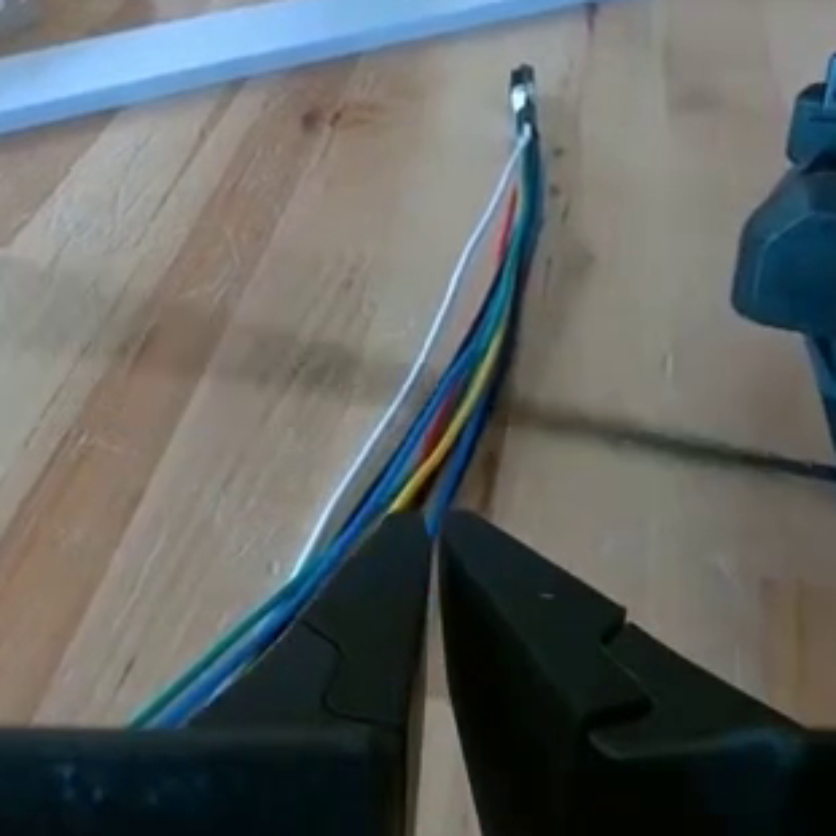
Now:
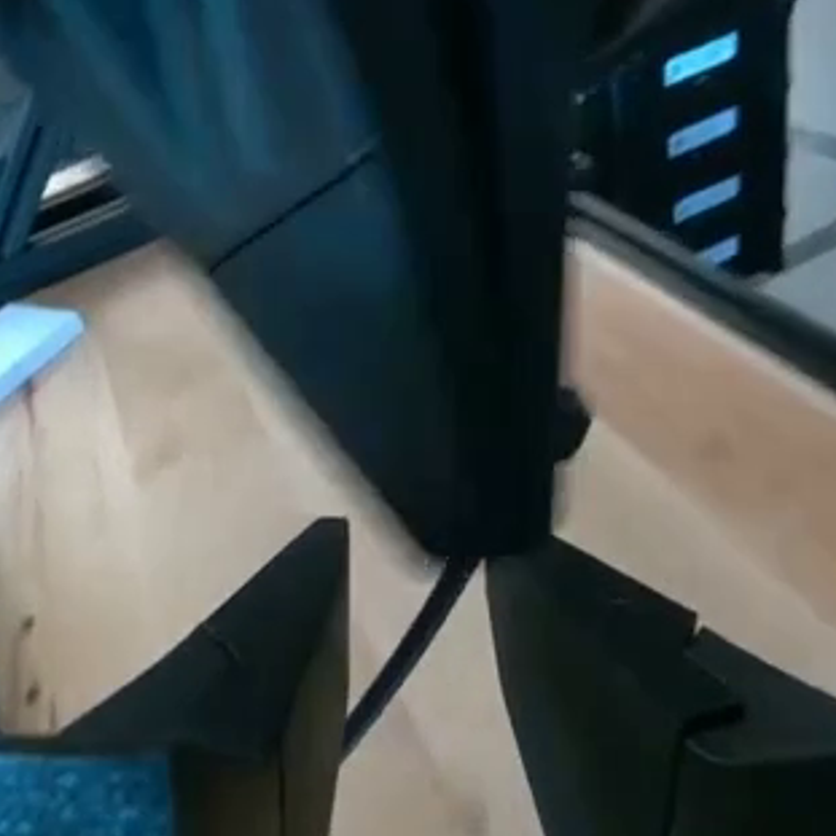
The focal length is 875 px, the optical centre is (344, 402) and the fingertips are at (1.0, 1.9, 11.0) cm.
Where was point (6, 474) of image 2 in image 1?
[562, 56]
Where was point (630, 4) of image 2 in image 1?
out of view
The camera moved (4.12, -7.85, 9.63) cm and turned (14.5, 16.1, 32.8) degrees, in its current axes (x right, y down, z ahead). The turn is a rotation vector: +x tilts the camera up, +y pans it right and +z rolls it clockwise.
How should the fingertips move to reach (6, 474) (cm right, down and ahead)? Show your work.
Same point in image 1: (562, 56)
Lens distortion: small
Corrected for the turn = (562, 56) rotated by (-14.5, -16.1, -32.8) degrees = (172, 294)
Disparity in y = 294 - 474 = -180 px
Pixels from centre = 294 - 402 = -108 px
Depth = (focal length · move down - pixels from centre · move ahead) / disparity = (875 · (-7.85) - (-108) · 9.63) / (-180) = (-6868.75 - (-1040.04)) / (-180) = -5828.71 / (-180) = 32.4 cm
Right of the camera = (x - centre x) · depth / focal length = (6 - 344) · 32.4 / 875 = -12.5 cm
Down from the camera = (y - centre y) · depth / focal length = (474 - 402) · 32.4 / 875 = 2.7 cm
From the fingertips = (right, down, depth) - fingertips = (-12.5, 2.7, 32.4) - (1.0, 1.9, 11.0) = (-13.5, 0.8, 21.4) cm
Would the fingertips close on that exact spot? no
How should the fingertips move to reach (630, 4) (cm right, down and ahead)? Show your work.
Same point in image 1: out of view, so can't triangulate
Estimated depth ≈ 15.0 cm
Right of the camera = (x - centre x) · depth / focal length = (630 - 344) · 15.0 / 875 = 4.9 cm
Down from the camera = (y - centre y) · depth / focal length = (4 - 402) · 15.0 / 875 = -6.8 cm
From the fingertips = (right, down, depth) - fingertips = (4.9, -6.8, 15.0) - (1.0, 1.9, 11.0) = (3.9, -8.7, 4.0) cm
Would the fingertips close on that exact spot? no
